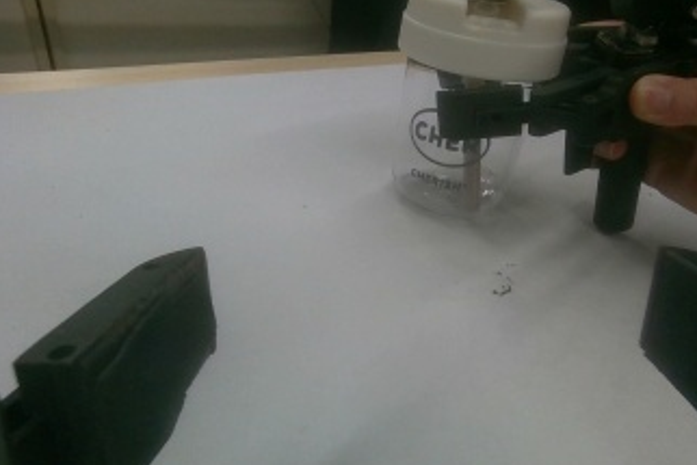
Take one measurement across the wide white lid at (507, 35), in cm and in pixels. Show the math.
True span ≈ 7.7 cm
Edge pixels: (404, 21), (564, 44)
Span in the image = √((564 - 404)² + (44 - 21)²) = 162 px
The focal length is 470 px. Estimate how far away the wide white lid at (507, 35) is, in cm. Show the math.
Depth = focal length × true span / span in the image = 470 × 7.7 / 162 = 22.3 cm
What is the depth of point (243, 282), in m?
0.205
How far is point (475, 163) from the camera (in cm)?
24.9
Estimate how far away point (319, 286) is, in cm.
21.1
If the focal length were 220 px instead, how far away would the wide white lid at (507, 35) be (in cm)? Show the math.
Depth = focal length × true span / span in the image = 220 × 7.7 / 162 = 10.5 cm
